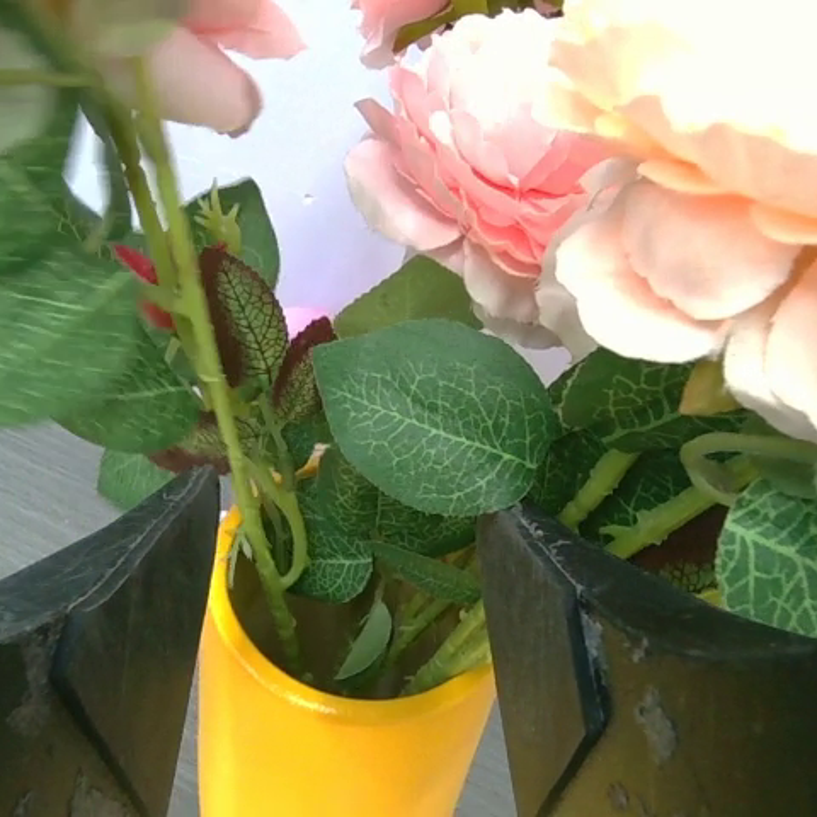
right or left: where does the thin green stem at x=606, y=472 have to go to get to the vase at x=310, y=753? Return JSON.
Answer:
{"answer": "left"}
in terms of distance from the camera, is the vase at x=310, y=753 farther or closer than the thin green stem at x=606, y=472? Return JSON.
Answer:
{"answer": "farther"}
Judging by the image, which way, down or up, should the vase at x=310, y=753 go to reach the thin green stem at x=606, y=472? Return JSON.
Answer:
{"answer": "up"}
